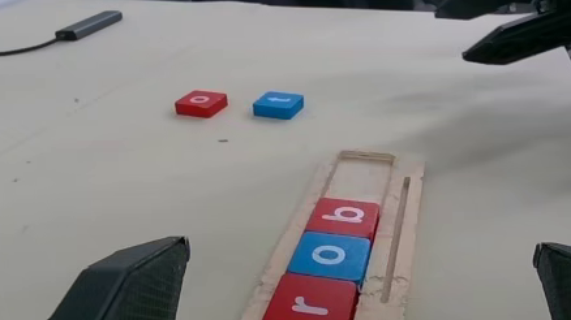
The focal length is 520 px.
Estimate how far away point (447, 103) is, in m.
0.43
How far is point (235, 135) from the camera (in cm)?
39.2
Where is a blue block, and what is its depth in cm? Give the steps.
Location: (336, 256)
Edges: (296, 249), (367, 262)
Apparent size = √((367 - 296)² + (262 - 249)²) = 72 px
Physical size ≈ 3.3 cm
Depth = focal length · physical size / apparent size = 520 · 3.3 / 72 = 23.8 cm
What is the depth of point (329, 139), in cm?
38.3
